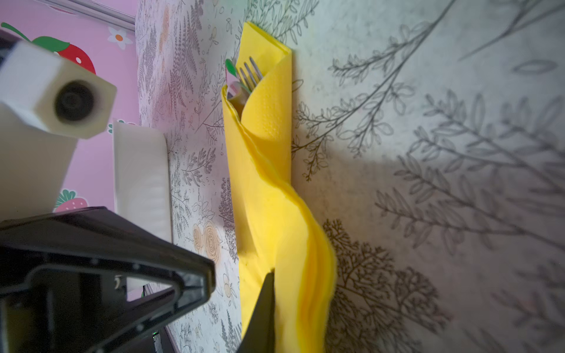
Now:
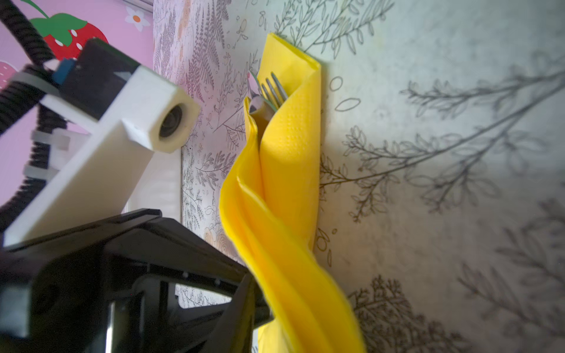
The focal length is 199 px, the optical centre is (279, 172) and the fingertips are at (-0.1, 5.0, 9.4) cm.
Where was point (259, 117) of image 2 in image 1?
[236, 102]
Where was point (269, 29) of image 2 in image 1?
[234, 33]
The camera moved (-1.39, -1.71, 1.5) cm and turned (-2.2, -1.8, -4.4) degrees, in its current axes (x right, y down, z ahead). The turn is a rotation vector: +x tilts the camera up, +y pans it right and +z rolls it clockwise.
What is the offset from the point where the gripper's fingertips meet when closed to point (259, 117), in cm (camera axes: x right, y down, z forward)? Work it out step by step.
Match in image 1: (236, 102)
Lens distortion: small, but non-square pixels can throw off triangulation
Depth ≈ 11.4 cm
Right of the camera ≈ -1.1 cm
Down from the camera ≈ -3.0 cm
Offset = (right, down, depth) - fingertips = (-1.1, -3.0, 11.4) - (-0.1, 5.0, 9.4) = (-1.0, -8.0, 2.0) cm
If I closed now, would that point be between the fingertips? no
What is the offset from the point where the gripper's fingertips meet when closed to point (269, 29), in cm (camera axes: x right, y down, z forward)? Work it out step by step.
Match in image 1: (234, 33)
Lens distortion: small
With the camera's turn undone = (234, 33) rotated by (2.2, 1.8, 4.4) degrees = (251, 19)
Parallax in x = 251 - 269 = -18 px
Pixels from centre = 251 - 279 = -28 px
Depth = (focal length × move right - pixels from centre × move ahead) / parallax = (199 × (-1.39) - (-28) × 1.5) / (-18) = (-276.61 - (-42)) / (-18) = -234.61 / (-18) = 13.0 cm
Right of the camera ≈ -0.7 cm
Down from the camera ≈ -8.7 cm
Offset = (right, down, depth) - fingertips = (-0.7, -8.7, 13.0) - (-0.1, 5.0, 9.4) = (-0.6, -13.7, 3.6) cm
If I closed now, would that point be between the fingertips? no
